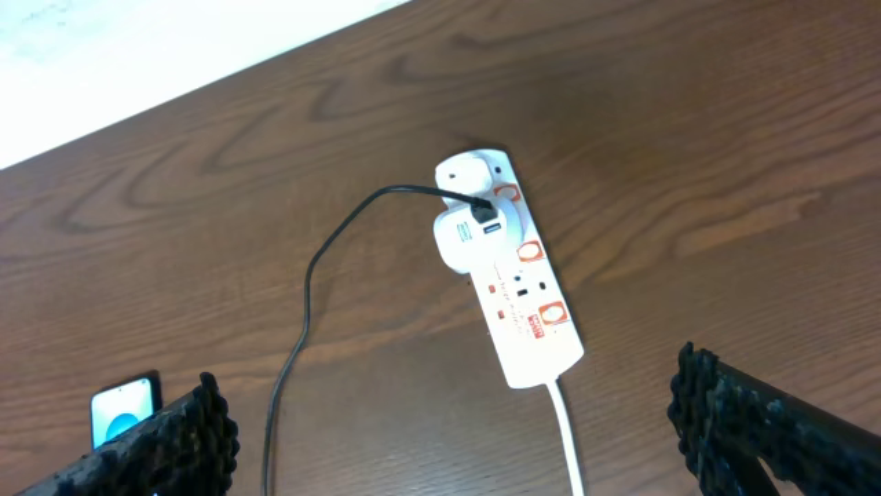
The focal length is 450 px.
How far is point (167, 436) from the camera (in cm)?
7.7
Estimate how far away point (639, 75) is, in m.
0.414
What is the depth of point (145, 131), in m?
0.524
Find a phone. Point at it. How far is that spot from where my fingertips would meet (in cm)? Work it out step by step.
Where the fingertips would meet: at (435, 410), depth ≈ 9.5 cm
Phone: at (127, 401), depth ≈ 43.5 cm
Ahead = object depth - fingertip depth = 43.5 - 9.5 = 34.0 cm
Right of the fingertips ≈ -30.3 cm
Down from the fingertips ≈ 11.8 cm
Total distance = √(ahead² + right² + down²) = √(34.0² + (-30.3)² + 11.8²) = 47.0 cm
